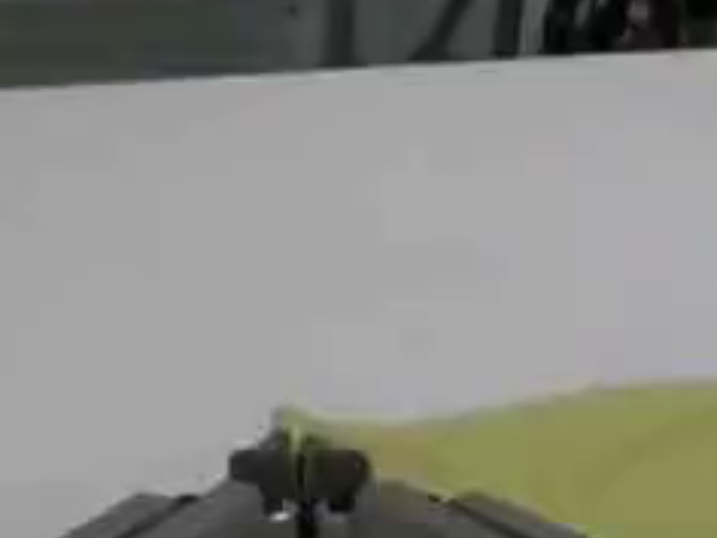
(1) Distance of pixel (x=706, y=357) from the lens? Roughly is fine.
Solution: 299 millimetres
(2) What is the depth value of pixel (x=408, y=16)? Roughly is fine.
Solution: 1377 millimetres
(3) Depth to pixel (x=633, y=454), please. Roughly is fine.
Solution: 258 millimetres
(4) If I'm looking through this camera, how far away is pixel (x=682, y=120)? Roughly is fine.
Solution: 440 millimetres
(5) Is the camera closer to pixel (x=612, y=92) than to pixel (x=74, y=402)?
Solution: no
